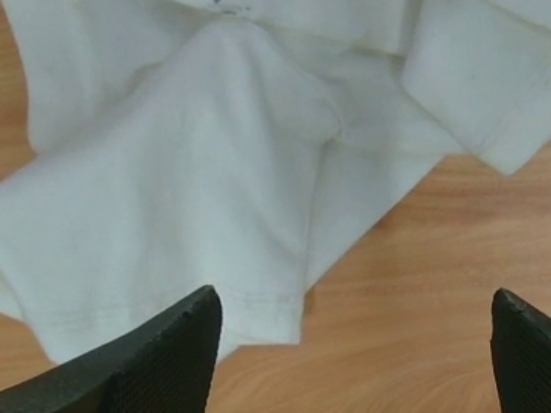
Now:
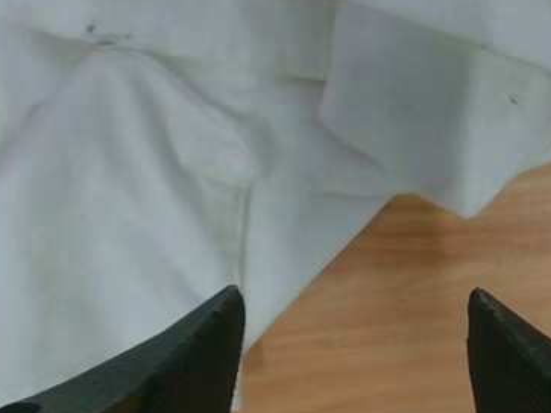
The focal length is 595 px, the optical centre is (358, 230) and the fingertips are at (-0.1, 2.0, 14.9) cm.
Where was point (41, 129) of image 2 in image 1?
[162, 85]
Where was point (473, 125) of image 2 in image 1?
[522, 95]
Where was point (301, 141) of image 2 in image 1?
[377, 106]
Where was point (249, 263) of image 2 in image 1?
[318, 213]
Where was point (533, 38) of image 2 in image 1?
out of view
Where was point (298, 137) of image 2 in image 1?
[375, 102]
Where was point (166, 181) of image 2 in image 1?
[263, 135]
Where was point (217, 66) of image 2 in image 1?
[314, 38]
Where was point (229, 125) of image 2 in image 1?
[321, 89]
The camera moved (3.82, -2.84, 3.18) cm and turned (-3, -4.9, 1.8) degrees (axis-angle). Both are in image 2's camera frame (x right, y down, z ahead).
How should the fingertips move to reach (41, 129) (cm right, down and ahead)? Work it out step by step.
Match in image 1: (162, 85)
Lens distortion: small
Without the rotation = (162, 85) rotated by (3, 4.9, -1.8) degrees = (210, 61)
Disparity in x = 210 - 41 = 169 px
Pixels from centre = 210 - 358 = -148 px
Depth = (focal length * move right - pixels from centre * move ahead) / disparity = (595 * 3.82 - (-148) * 3.18) / 169 = (2272.9 - (-470.64)) / 169 = 2743.54 / 169 = 16.2 cm
Right of the camera = (x - centre x) * depth / focal length = (41 - 358) * 16.2 / 595 = -8.6 cm
Down from the camera = (y - centre y) * depth / focal length = (129 - 230) * 16.2 / 595 = -2.7 cm
Offset = (right, down, depth) - fingertips = (-8.6, -2.7, 16.2) - (-0.1, 2.0, 14.9) = (-8.5, -4.7, 1.3) cm
If I closed now, would that point be between the fingertips? no
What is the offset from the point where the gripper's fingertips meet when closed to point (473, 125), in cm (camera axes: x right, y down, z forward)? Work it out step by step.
Match in image 1: (522, 95)
Lens distortion: small
Without the rotation = (522, 95) rotated by (3, 4.9, -1.8) degrees = (576, 51)
Disparity in x = 576 - 473 = 103 px
Pixels from centre = 576 - 358 = 218 px
Depth = (focal length * move right - pixels from centre * move ahead) / disparity = (595 * 3.82 - 218 * 3.18) / 103 = (2272.9 - 693.24) / 103 = 1579.66 / 103 = 15.3 cm
Right of the camera = (x - centre x) * depth / focal length = (473 - 358) * 15.3 / 595 = 3.0 cm
Down from the camera = (y - centre y) * depth / focal length = (125 - 230) * 15.3 / 595 = -2.7 cm
Offset = (right, down, depth) - fingertips = (3.0, -2.7, 15.3) - (-0.1, 2.0, 14.9) = (3.1, -4.7, 0.4) cm
If I closed now, would that point be between the fingertips? no
